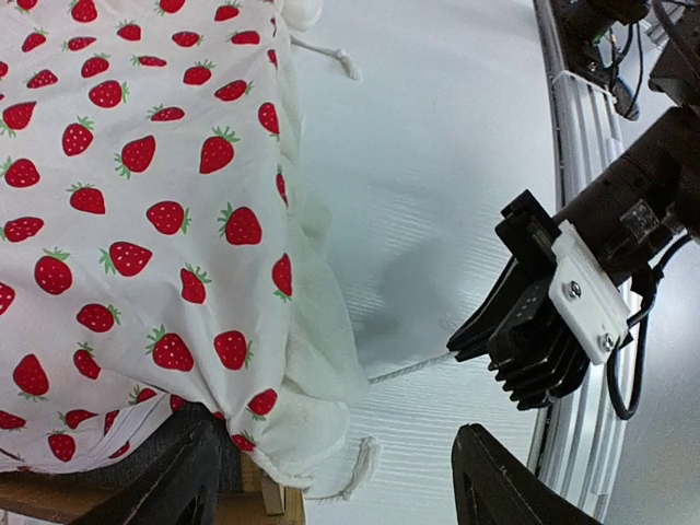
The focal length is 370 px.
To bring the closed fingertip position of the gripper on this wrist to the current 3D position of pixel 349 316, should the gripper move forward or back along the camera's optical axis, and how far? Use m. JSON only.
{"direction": "forward", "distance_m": 0.195}

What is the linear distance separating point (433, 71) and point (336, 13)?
13.3cm

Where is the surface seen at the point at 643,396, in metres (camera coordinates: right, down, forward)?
(0.330, 0.152, 0.290)

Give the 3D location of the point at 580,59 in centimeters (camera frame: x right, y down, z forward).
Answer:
(33.1, -27.0, 38.8)

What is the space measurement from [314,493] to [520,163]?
36.3 cm

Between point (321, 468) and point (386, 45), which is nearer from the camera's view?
point (321, 468)

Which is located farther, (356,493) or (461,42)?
(461,42)

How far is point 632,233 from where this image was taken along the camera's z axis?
5.80 inches

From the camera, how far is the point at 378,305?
29.4 centimetres

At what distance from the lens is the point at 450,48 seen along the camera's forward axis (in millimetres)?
378

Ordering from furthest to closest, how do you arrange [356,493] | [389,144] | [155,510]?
[389,144] → [356,493] → [155,510]

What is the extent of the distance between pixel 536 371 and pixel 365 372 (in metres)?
0.18

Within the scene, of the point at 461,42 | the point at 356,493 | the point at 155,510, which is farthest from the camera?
the point at 461,42

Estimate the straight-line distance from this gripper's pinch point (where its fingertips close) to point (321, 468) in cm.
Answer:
19.7

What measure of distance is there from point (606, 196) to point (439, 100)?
9.29 inches

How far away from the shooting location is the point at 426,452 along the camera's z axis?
0.881ft

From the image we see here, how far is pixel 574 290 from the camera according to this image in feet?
0.38

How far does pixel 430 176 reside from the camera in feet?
1.08

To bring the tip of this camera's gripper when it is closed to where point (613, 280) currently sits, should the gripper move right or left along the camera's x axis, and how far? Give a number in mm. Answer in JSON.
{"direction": "right", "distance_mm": 142}

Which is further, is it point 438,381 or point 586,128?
point 586,128

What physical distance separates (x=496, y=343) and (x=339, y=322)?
173mm

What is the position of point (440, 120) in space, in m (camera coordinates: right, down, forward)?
(0.101, -0.135, 0.347)

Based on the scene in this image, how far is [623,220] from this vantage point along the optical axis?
0.15m

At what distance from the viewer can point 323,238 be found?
301 mm

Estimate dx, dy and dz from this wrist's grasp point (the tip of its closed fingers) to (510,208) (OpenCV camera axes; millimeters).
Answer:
(89, -78, 86)

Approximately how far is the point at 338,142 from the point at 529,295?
0.24 meters

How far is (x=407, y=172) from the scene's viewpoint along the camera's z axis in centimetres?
32.7
